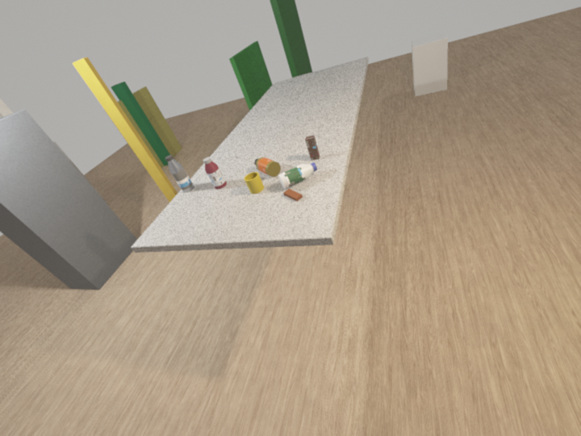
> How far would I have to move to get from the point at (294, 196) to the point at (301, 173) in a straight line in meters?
0.10 meters.
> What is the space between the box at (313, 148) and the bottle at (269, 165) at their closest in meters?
0.12 meters.
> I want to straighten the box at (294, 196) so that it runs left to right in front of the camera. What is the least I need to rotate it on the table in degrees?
52°.
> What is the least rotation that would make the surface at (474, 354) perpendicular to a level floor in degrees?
90°.
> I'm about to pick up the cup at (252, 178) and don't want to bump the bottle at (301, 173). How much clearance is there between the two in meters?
0.07 meters.
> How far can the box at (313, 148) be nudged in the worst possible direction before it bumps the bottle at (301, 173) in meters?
0.08 meters.
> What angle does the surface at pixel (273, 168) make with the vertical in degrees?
1°.
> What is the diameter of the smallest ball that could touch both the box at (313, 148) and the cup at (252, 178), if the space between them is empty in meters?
0.21 meters.
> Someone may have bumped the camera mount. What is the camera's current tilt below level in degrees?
36°.
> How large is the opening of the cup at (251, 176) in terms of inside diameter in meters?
0.05 meters.
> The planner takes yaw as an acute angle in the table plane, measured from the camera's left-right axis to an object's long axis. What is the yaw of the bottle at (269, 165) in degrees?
54°.
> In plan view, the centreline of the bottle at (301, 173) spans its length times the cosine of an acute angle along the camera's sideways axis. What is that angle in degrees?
20°.
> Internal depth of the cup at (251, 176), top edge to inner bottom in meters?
0.06 meters.
